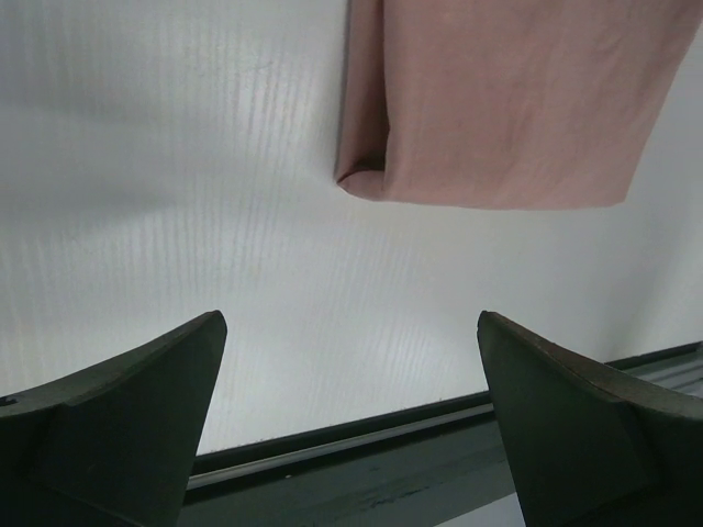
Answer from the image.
**Question:** What's the depth of the black rail at [363, 439] in this frame?
**Answer:** Roughly 325 millimetres from the viewpoint.

**Question:** Figure out whether pixel [493, 187] or pixel [639, 203] is nearer the camera.
**Answer:** Pixel [493, 187] is nearer.

**Question:** Which sits further from the lens, pixel [442, 446] or pixel [531, 52]?
**Answer:** Pixel [442, 446] is further away.

**Question:** How much distance separates the camera from pixel [191, 268]?
**Answer:** Maybe 204 millimetres.

**Question:** Work out which of pixel [376, 69] and pixel [680, 127] is closer to the camera.
**Answer:** Pixel [376, 69] is closer to the camera.

**Question:** How far does pixel [680, 127] sit from the black rail at [363, 439]?
**Answer:** Straight line: 361 millimetres.

